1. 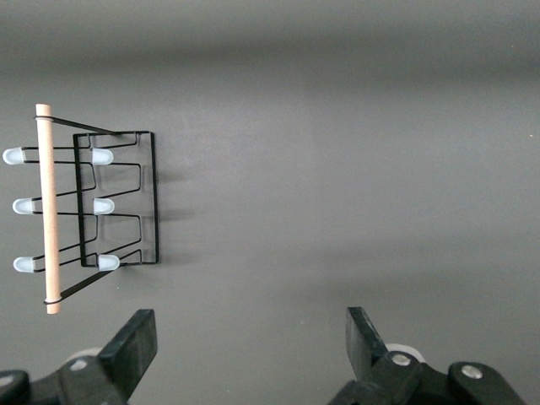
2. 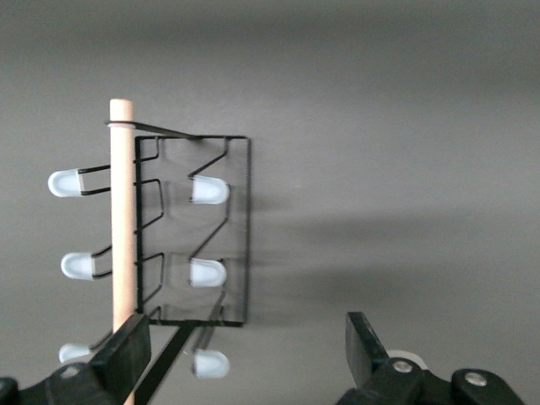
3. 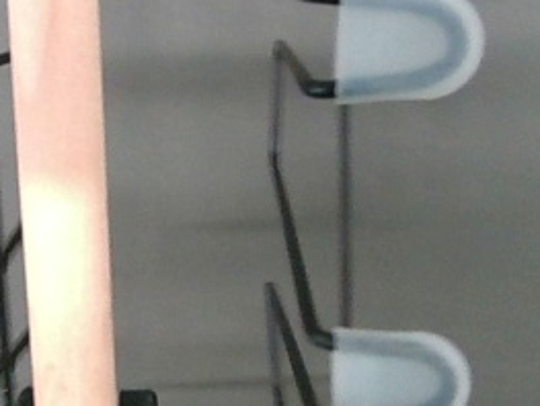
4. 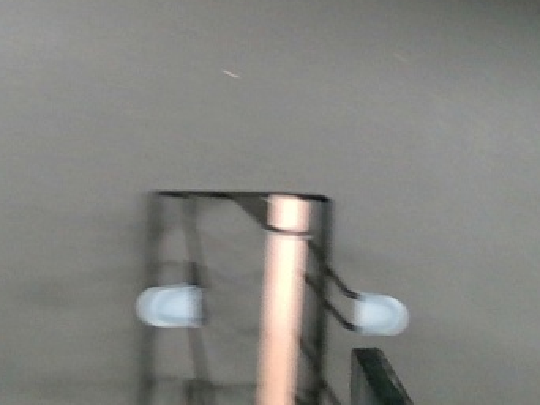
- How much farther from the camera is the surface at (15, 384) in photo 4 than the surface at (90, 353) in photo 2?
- 0.170 meters.
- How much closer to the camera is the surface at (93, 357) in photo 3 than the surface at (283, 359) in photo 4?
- 0.212 meters.
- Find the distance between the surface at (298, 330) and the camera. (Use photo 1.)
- 0.574 meters.
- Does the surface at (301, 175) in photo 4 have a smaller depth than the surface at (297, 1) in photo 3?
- No.
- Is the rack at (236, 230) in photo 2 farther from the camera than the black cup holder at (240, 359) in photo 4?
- No.
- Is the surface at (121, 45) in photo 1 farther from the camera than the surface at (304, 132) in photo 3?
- Yes.
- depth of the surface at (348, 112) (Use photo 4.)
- 0.470 meters.
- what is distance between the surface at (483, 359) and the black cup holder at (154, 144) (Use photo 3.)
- 0.221 meters.
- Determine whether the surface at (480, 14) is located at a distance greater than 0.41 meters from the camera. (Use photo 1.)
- Yes.
